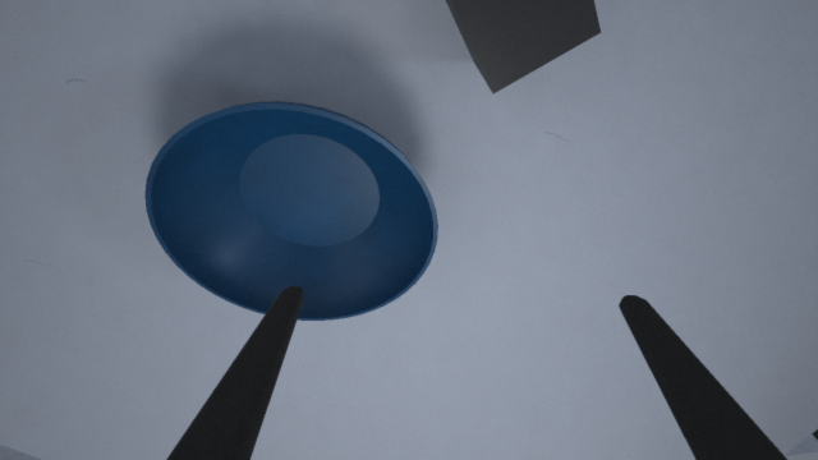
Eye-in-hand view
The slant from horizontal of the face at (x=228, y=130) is 49 degrees.
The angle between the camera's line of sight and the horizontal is 49 degrees.
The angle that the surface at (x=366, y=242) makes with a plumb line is 49 degrees.
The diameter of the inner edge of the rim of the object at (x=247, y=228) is 0.133 m.
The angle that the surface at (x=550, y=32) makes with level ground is 0 degrees.
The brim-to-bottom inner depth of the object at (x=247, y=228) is 0.036 m.
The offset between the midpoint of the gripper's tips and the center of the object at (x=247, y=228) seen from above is 0.080 m.
